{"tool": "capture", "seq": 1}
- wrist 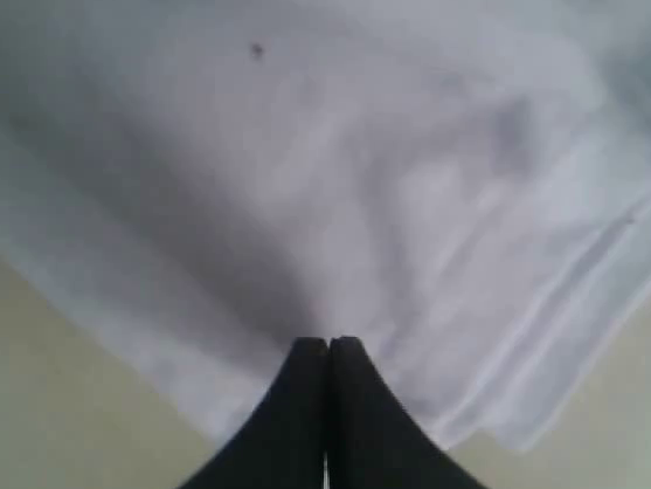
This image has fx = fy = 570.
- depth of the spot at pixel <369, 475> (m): 0.072
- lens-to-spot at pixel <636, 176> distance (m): 0.139
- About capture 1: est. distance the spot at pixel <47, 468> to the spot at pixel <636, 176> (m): 0.169
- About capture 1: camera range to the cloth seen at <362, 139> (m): 0.143
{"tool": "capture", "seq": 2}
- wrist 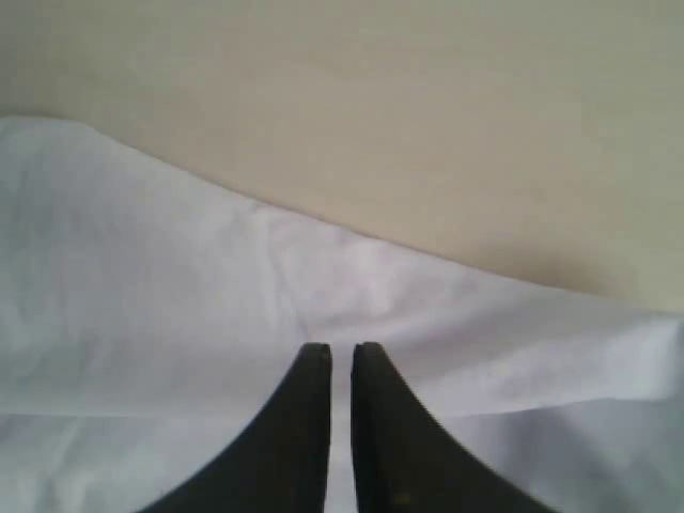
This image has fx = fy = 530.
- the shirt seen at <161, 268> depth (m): 0.247
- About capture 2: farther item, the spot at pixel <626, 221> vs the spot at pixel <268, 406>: spot at pixel <626, 221>
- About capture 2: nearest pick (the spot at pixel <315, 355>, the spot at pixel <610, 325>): spot at pixel <315, 355>
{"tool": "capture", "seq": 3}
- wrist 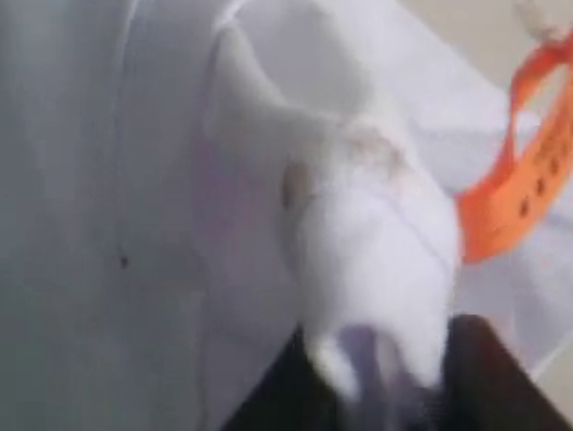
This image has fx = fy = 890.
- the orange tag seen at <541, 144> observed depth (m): 0.319
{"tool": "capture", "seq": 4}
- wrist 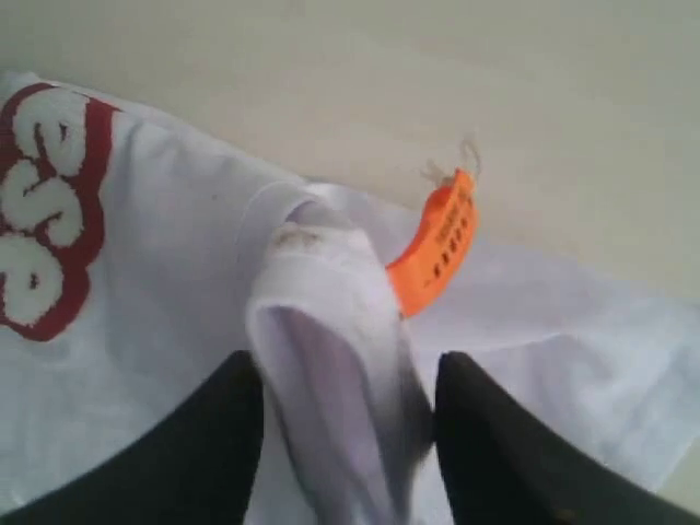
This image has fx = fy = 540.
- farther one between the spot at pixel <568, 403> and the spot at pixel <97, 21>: spot at pixel <97, 21>
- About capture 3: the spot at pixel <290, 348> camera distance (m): 0.107
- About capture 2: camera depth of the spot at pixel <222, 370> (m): 0.239
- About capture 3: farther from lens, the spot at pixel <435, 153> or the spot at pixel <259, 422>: spot at pixel <435, 153>
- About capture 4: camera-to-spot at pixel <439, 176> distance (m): 0.260
